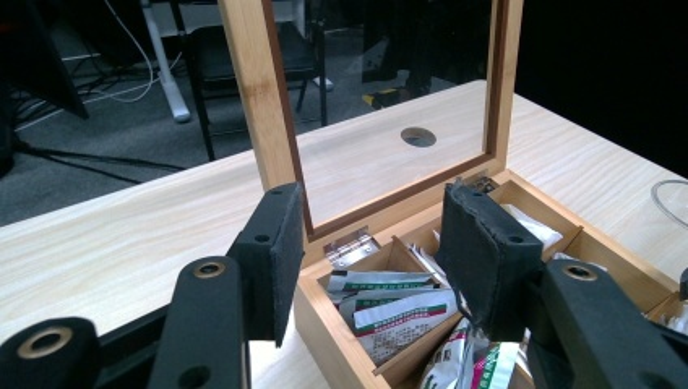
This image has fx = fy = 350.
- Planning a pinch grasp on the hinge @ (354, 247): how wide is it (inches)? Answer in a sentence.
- It's about 0.7 in across.
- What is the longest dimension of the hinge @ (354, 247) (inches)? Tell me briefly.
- 1.4 in or so.
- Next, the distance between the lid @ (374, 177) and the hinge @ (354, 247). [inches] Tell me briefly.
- Close to 2.1 in.
